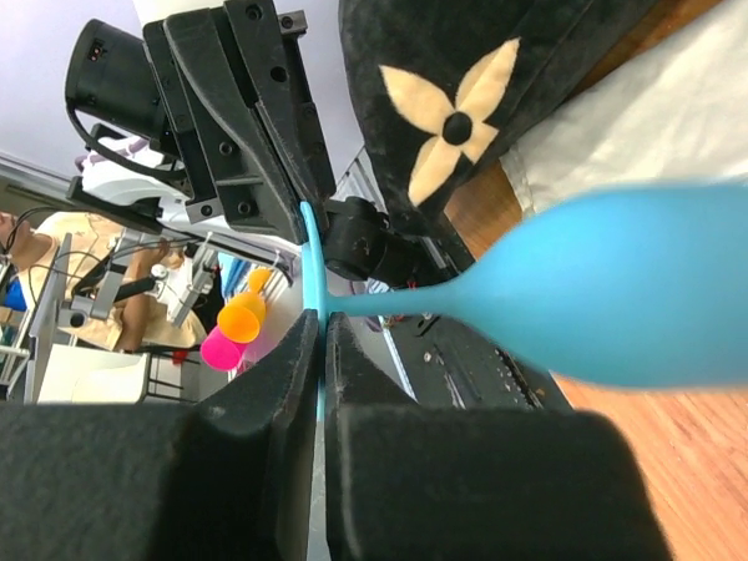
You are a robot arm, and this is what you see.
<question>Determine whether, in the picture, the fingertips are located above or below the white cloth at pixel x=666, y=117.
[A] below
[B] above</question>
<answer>[A] below</answer>
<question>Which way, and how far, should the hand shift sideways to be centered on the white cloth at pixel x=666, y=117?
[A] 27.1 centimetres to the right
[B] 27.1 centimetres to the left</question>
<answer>[A] 27.1 centimetres to the right</answer>
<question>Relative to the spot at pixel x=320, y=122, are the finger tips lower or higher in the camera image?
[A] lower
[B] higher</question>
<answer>[A] lower</answer>
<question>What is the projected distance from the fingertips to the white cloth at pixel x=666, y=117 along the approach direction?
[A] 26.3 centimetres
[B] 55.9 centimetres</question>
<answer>[A] 26.3 centimetres</answer>
